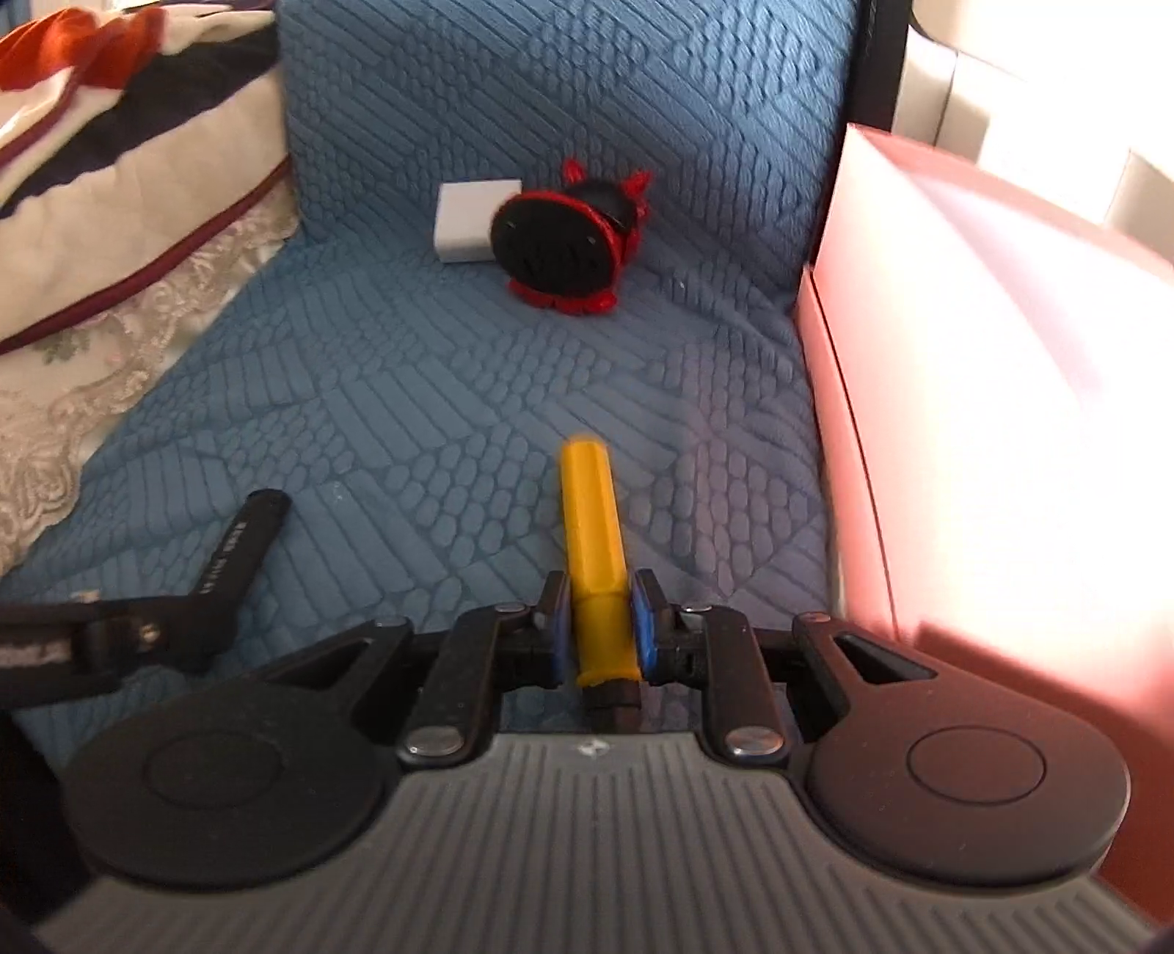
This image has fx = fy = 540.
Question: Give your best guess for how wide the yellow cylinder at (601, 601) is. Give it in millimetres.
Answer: ~15 millimetres

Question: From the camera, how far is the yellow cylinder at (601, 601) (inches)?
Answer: ~5.3 inches

